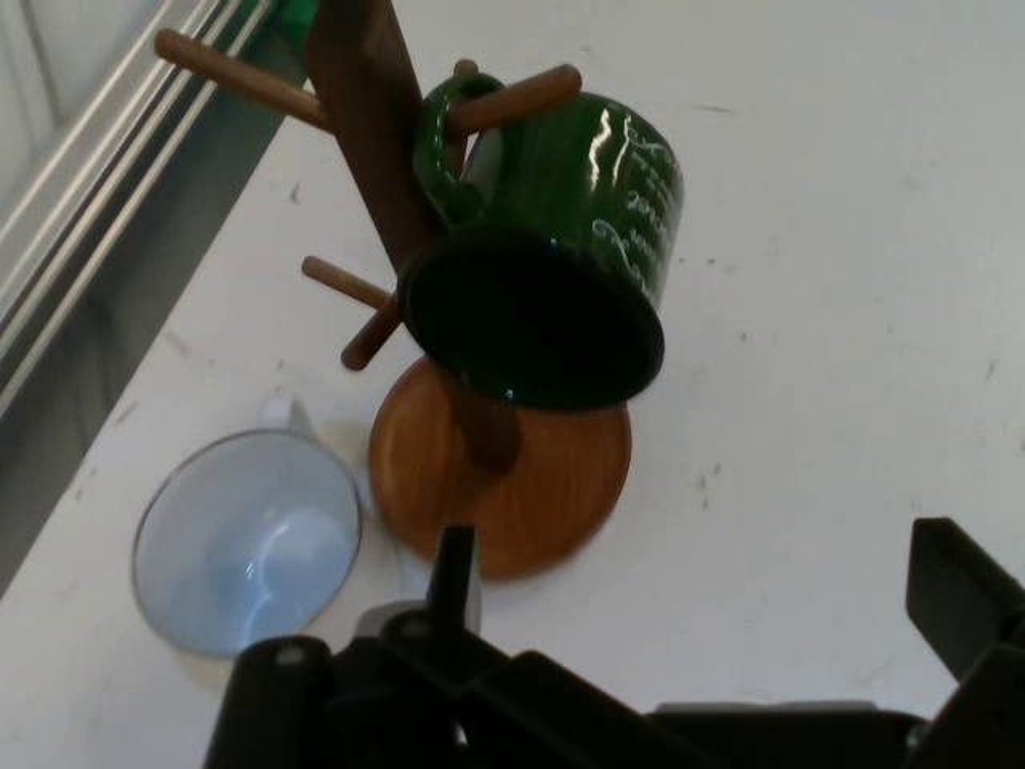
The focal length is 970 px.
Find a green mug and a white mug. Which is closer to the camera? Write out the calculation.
Green mug: at (551, 241), depth ≈ 28.8 cm
White mug: at (247, 537), depth ≈ 53.6 cm
Comparison: 28.8 < 53.6
Closer: green mug
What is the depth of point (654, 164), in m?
0.323
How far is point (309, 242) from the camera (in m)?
0.654
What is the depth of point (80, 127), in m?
0.737
